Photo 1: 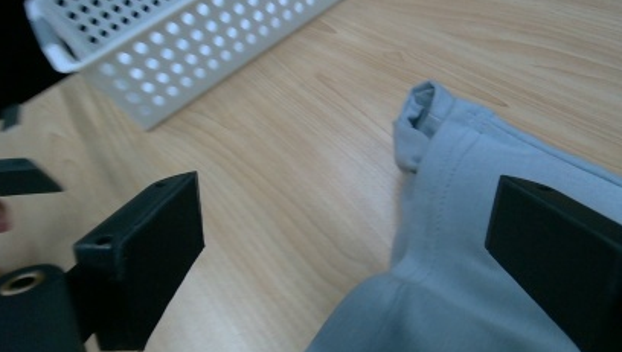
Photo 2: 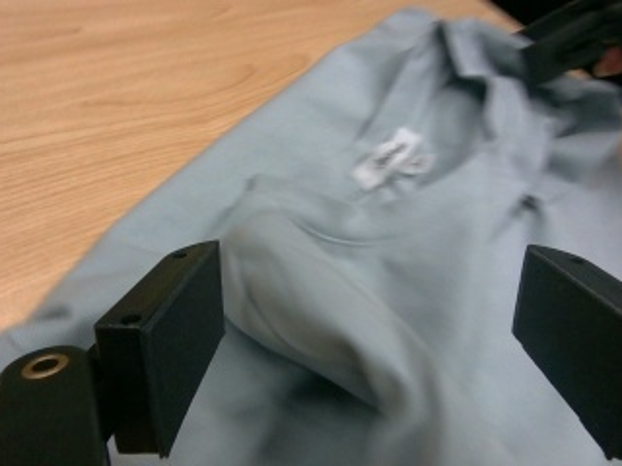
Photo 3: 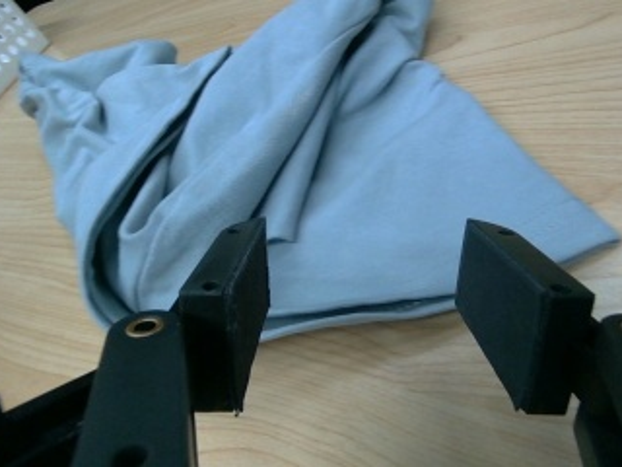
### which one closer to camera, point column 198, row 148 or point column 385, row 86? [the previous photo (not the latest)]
point column 198, row 148

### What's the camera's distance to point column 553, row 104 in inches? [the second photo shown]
around 10.9 inches

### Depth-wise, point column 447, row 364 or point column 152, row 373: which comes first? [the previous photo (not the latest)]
point column 152, row 373

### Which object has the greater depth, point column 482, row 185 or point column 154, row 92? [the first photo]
point column 154, row 92

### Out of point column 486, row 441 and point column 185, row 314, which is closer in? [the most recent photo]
point column 185, row 314

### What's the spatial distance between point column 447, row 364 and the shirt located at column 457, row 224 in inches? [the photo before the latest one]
around 2.7 inches

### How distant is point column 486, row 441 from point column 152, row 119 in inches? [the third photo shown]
around 7.8 inches

